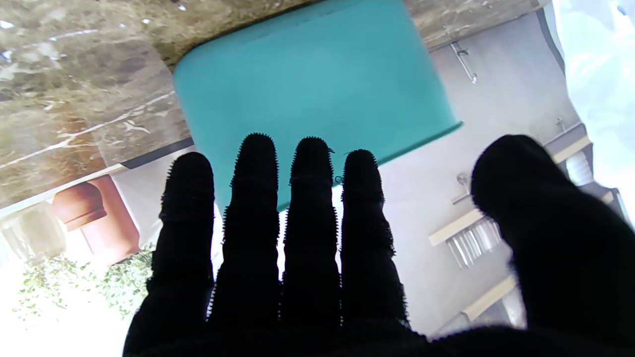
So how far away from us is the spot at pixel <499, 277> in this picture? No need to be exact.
I'd estimate 698 millimeters.
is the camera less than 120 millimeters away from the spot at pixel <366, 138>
Nope
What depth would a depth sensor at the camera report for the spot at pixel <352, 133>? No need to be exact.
Somewhere near 216 millimeters.
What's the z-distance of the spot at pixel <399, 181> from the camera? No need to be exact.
The spot at pixel <399, 181> sits about 665 millimeters away.
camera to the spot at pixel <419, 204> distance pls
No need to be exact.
Close to 667 millimeters.
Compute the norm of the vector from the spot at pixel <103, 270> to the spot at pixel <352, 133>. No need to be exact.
Roughly 536 millimeters in a straight line.
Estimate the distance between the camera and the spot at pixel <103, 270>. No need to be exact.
492 millimeters from the camera.
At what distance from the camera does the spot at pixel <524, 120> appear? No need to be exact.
Roughly 784 millimeters from the viewpoint.
